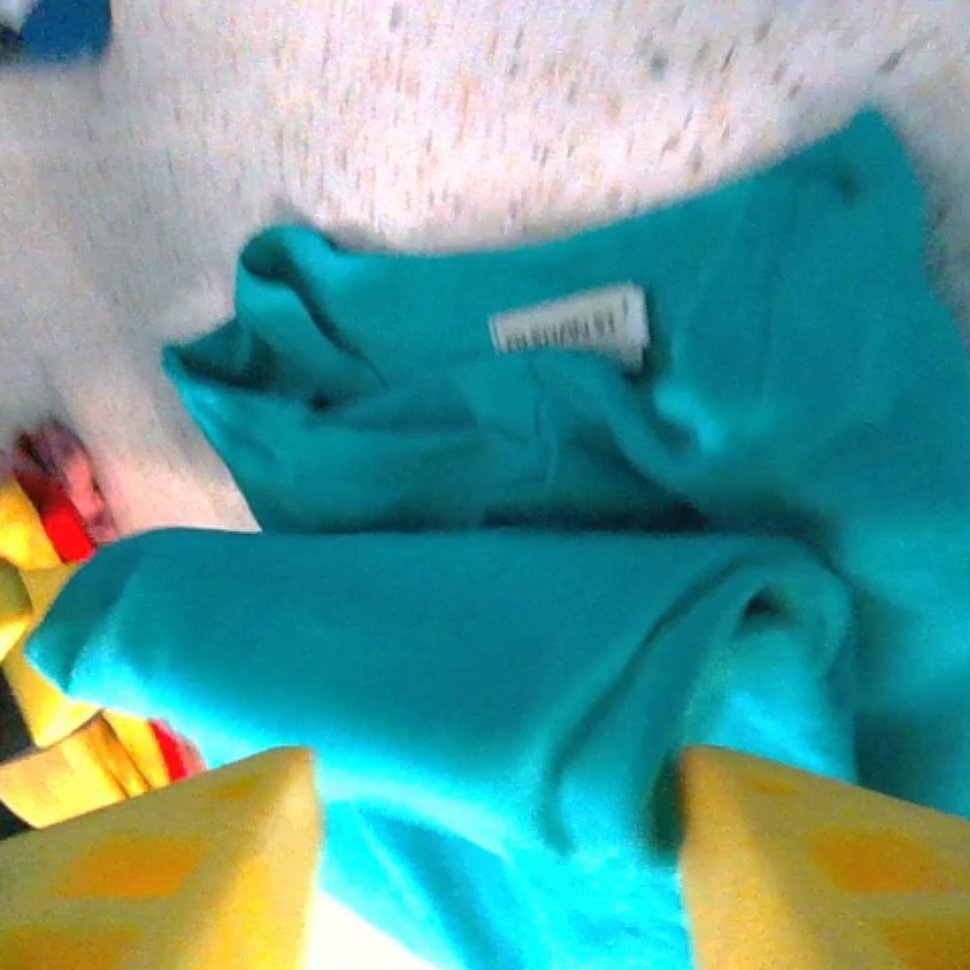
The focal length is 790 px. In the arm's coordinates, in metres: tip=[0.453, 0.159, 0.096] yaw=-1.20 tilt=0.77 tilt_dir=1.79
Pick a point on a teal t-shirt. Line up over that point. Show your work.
Teal t-shirt: at (538, 570)
Where the gripper would land: (573, 730)
Offset right in the image ~ -0.023 m
Offset up in the image ~ 0.009 m
Image right, in the arm's axes = (cos(yaw), sin(yaw)) = (cos(-1.20), sin(-1.20)) = (0.362, -0.932)
Image up, in the arm's axes = (-sin(yaw), cos(yaw)) = (0.932, 0.362)
Move = offset right * image right + offset up * image up = -0.023 * (0.362, -0.932) + 0.009 * (0.932, 0.362) = (0.000, 0.025) m
Goal = tip + move = (0.453, 0.159) + (0.000, 0.025) = (0.453, 0.184) m
Length of the move = sqrt(0.000**2 + 0.025**2) = 0.025 m
Lined up already (within 0.02 m)? 0.025 >= 0.02, so no
